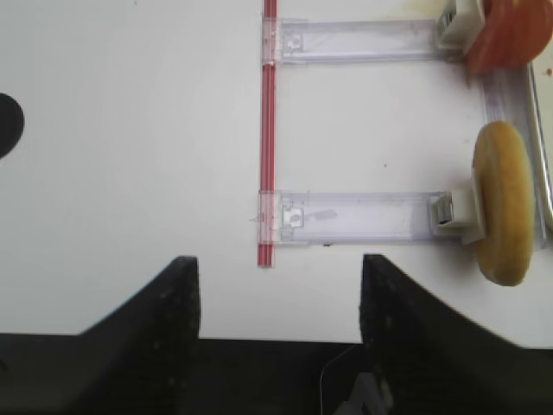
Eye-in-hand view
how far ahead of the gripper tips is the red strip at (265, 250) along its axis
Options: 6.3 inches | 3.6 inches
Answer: 6.3 inches
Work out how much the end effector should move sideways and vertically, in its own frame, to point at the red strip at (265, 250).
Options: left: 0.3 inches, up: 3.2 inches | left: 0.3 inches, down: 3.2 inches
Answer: left: 0.3 inches, down: 3.2 inches
